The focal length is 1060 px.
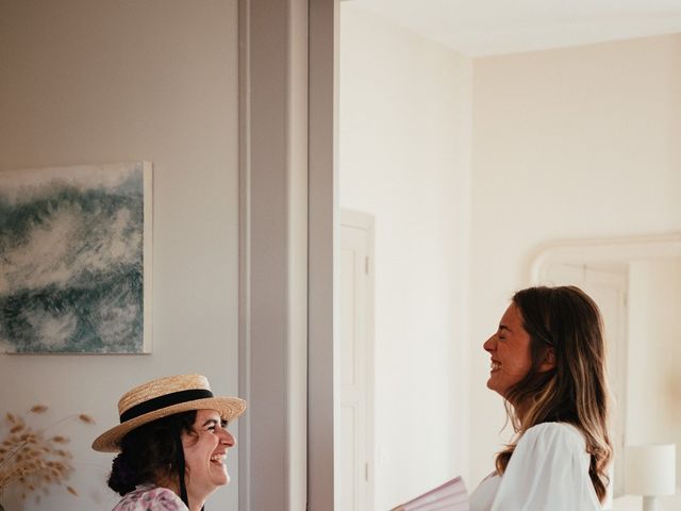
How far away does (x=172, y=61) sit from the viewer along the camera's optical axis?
2998 mm

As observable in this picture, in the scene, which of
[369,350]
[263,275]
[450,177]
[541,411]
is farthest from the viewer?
[450,177]

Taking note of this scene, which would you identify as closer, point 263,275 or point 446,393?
point 263,275

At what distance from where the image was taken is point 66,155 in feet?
10.2

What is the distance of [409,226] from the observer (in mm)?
5539

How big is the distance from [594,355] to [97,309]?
1.49 metres

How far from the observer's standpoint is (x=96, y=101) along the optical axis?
3.10 m

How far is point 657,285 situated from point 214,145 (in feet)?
10.9

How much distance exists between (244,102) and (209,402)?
38.8 inches

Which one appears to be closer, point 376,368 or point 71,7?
point 71,7

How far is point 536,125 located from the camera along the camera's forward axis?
6027 mm

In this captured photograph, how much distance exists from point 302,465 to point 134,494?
81 cm

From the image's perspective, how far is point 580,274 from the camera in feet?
18.8

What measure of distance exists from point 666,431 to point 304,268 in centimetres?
330

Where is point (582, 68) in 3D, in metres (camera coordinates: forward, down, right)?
(5.87, -1.03, 1.34)

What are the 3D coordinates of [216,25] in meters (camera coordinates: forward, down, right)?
(2.95, -0.64, -0.34)

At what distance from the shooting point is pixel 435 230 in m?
5.86

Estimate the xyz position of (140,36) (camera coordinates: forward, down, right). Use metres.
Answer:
(3.03, -0.63, -0.57)

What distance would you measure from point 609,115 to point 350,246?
176 centimetres

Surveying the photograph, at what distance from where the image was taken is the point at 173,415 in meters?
2.22

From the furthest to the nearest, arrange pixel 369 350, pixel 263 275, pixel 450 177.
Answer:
pixel 450 177 > pixel 369 350 > pixel 263 275

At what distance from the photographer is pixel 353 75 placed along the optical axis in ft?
16.4
